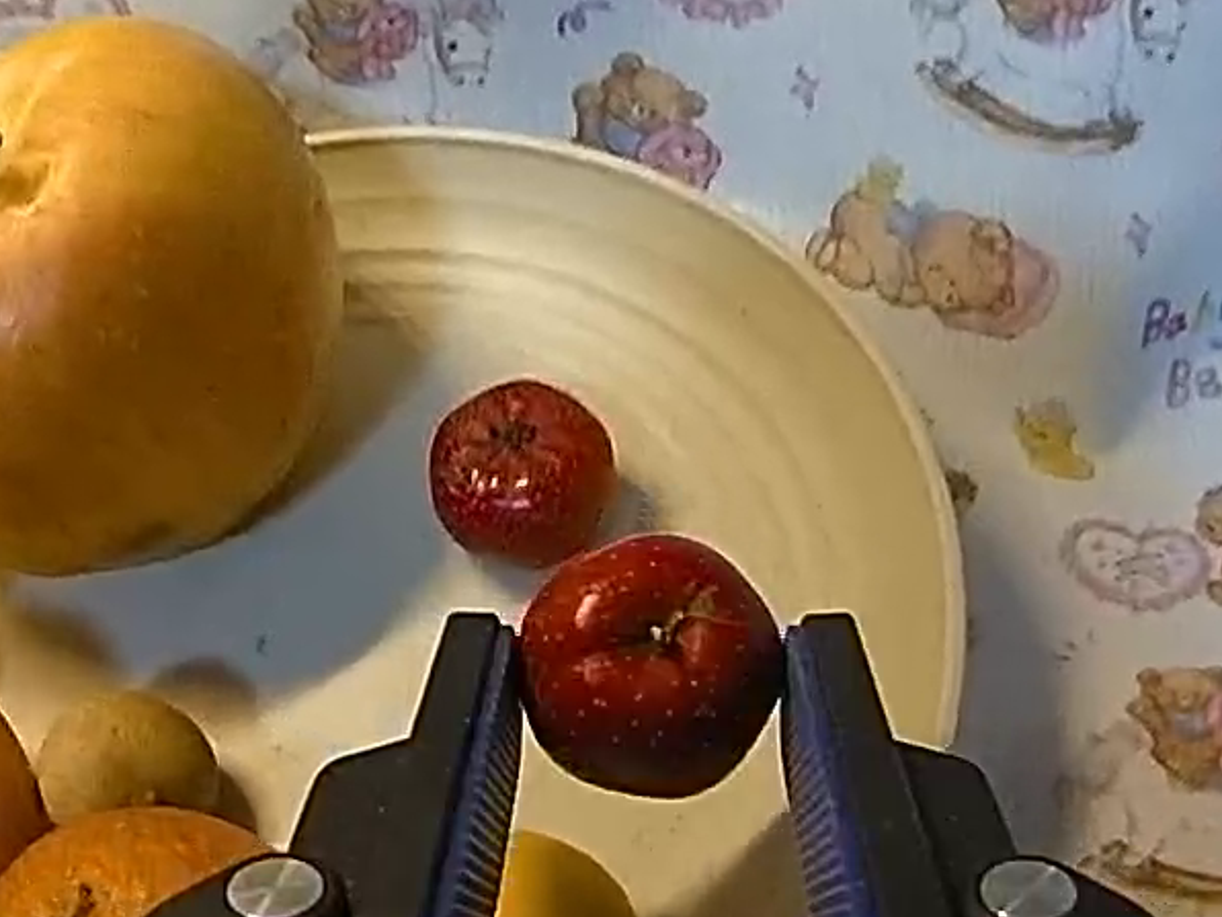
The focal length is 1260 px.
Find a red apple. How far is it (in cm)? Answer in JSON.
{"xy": [655, 659], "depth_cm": 11.3}
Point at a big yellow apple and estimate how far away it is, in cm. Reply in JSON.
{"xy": [74, 280], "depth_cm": 14.3}
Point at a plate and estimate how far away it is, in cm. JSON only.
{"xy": [769, 435], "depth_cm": 19.5}
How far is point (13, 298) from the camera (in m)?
0.141
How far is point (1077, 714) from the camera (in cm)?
18.0
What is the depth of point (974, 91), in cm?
22.8
